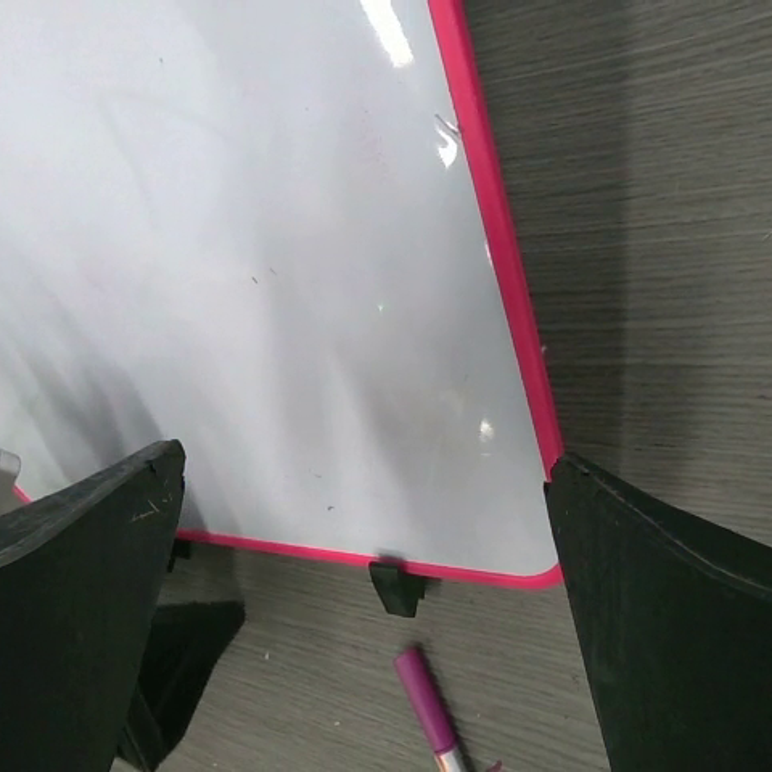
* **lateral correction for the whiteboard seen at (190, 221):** left
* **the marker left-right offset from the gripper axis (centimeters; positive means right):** 2.0
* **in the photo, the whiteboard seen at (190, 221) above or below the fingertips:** above
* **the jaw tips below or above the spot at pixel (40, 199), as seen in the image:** below
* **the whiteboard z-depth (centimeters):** 19.9
